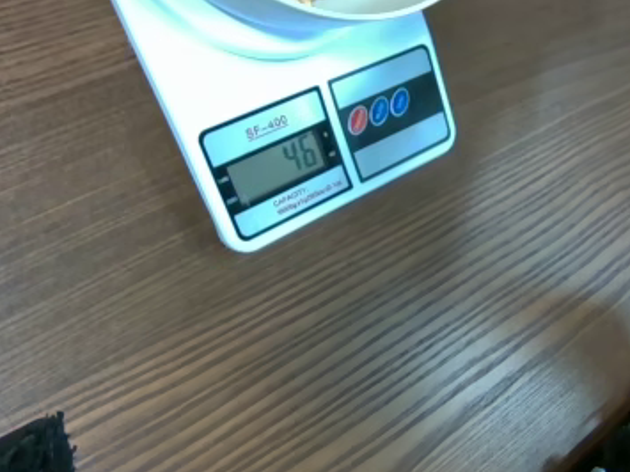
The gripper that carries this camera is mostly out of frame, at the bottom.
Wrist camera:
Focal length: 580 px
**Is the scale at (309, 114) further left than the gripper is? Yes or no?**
Yes

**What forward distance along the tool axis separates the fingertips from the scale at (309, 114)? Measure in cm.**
21.4

